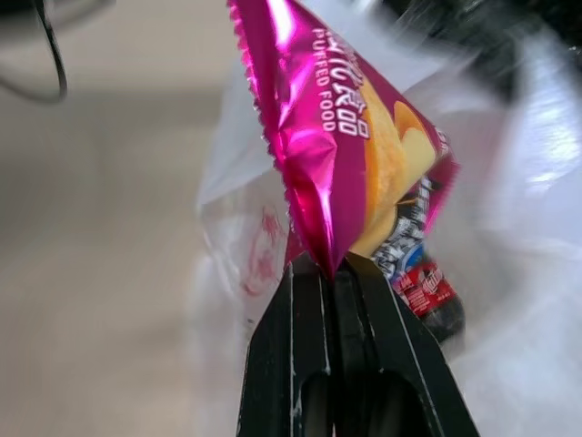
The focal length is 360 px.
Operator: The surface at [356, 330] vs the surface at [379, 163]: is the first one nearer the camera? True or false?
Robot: True
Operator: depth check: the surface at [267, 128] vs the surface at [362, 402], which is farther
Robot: The surface at [267, 128], I'd say.
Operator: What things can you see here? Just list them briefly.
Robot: Pink snack packet, dark bottle with a red label, white plastic bag, black gripper, dark cable
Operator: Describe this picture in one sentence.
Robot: A black gripper holds a shiny pink puffed food packet over a translucent white plastic bag with a dark, red-labelled bottle in it.
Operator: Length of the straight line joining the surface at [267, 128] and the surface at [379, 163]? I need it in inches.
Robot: I get 1.2 in.
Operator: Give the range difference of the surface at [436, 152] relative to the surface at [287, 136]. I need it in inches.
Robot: The surface at [436, 152] is 1.4 in farther back.
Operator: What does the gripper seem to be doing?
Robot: It seems to be putting a snack packet into a plastic bag or taking it out.
